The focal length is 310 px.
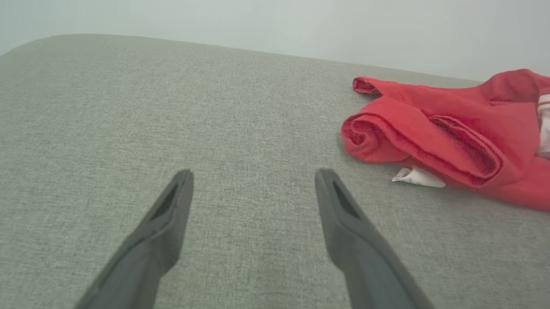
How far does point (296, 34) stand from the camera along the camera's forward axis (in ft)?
1.898

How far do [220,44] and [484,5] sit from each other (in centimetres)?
47.7

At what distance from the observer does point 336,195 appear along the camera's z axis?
0.093 metres

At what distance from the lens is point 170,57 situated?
34.1 centimetres

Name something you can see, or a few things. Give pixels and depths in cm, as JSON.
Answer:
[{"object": "garment", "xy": [445, 137], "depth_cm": 22.5}]

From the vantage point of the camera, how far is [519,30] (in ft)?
1.912

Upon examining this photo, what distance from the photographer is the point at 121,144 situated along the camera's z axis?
8.31 inches

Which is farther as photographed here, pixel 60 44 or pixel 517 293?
pixel 60 44

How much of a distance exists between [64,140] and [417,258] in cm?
24.8

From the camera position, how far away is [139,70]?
12.01 inches

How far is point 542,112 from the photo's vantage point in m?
0.282

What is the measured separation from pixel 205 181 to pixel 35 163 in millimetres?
115

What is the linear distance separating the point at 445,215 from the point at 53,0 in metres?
0.693

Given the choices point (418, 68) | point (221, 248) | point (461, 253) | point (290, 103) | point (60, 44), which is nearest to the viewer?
point (221, 248)

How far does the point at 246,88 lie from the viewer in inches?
11.74

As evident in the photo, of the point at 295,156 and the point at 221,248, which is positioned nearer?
the point at 221,248

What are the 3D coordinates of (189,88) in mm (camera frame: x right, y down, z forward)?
(-81, -63, 286)

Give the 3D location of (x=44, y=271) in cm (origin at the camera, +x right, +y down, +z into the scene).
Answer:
(-11.7, 5.9, 14.0)
